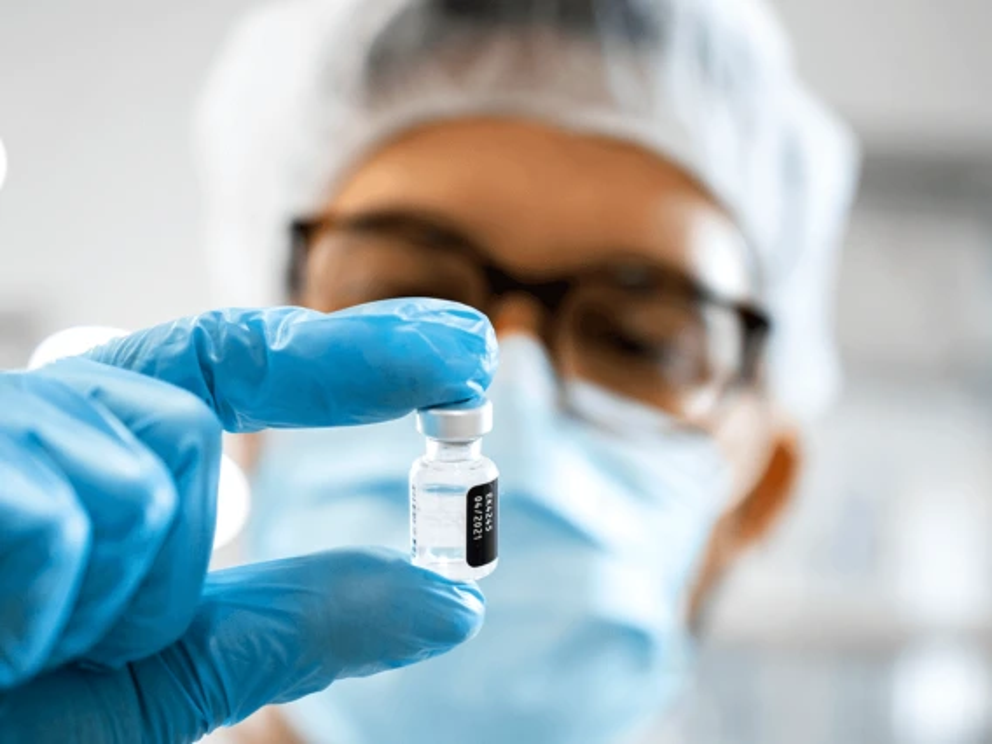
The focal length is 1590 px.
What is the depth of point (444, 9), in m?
0.455
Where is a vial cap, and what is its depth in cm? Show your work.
Location: (456, 420)
Edges: (418, 425), (491, 416)
Span in the image = √((491 − 418)² + (425 − 416)²) = 74 px
True span ≈ 1.4 cm
Depth = focal length × true span ÷ span in the image = 1590 × 1.4 ÷ 74 = 30.1 cm
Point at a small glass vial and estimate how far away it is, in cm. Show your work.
Location: (454, 493)
Edges: (454, 404), (454, 578)
Span in the image = 578 − 404 = 174 px
True span ≈ 3.4 cm
Depth = focal length × true span ÷ span in the image = 1590 × 3.4 ÷ 174 = 31.1 cm
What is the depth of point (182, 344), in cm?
29.6
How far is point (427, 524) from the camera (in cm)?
31.1
